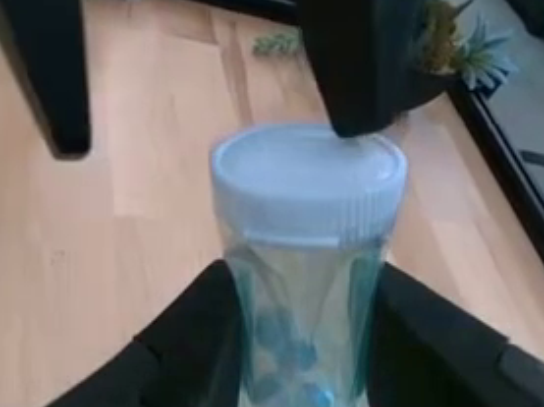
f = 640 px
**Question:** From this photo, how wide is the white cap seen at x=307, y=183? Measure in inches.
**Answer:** 1.0 in

